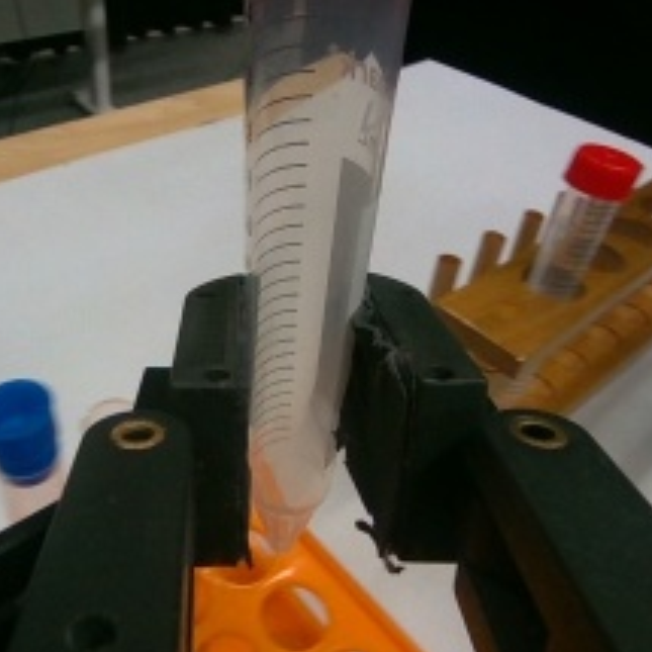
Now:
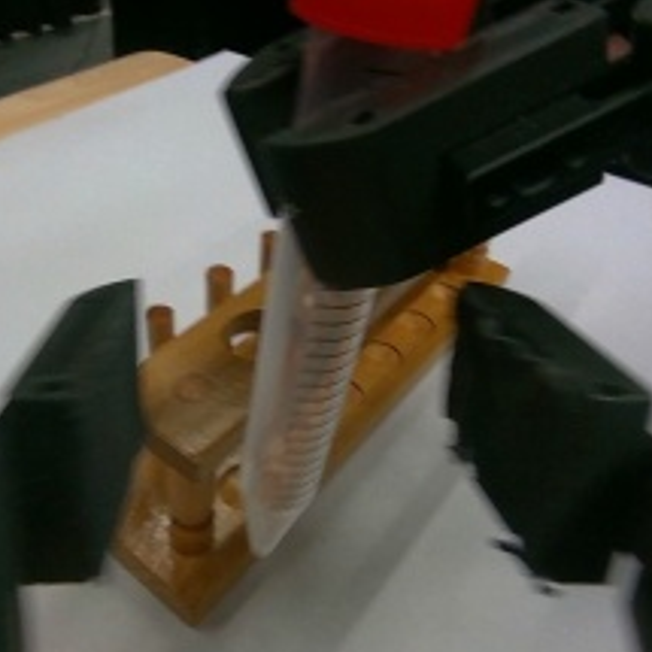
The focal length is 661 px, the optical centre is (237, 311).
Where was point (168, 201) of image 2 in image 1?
[390, 186]
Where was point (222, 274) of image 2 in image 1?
[496, 239]
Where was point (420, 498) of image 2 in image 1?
[636, 459]
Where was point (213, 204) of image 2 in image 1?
[431, 193]
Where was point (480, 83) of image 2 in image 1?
moved
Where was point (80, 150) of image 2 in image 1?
hidden
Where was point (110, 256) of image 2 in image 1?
hidden
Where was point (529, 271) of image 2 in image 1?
out of view
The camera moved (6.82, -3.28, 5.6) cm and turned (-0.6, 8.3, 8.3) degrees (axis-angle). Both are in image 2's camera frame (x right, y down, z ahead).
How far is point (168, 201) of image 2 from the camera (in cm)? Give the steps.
Same point in image 1: (390, 186)
Lens distortion: small
With the camera's turn undone = (390, 186) rotated by (0.6, -8.3, -8.3) degrees = (273, 168)
Shift in x = 273 − 168 = 105 px
Pixels from centre = 273 − 237 = 36 px
Depth = (focal length × move right − pixels from centre × move ahead) ÷ shift = (661 × 6.82 − 36 × 5.6) ÷ 105 = (4508.02 − 201.6) ÷ 105 = 4306.42 ÷ 105 = 41.0 cm
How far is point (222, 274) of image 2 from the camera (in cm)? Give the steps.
Same point in image 1: (496, 239)
Lens distortion: small
With the camera's turn undone = (496, 239) rotated by (0.6, -8.3, -8.3) degrees = (379, 207)
Shift in x = 379 − 222 = 157 px
Pixels from centre = 379 − 237 = 142 px
Depth = (focal length × move right − pixels from centre × move ahead) ÷ shift = (661 × 6.82 − 142 × 5.6) ÷ 157 = (4508.02 − 795.2) ÷ 157 = 3712.82 ÷ 157 = 23.6 cm
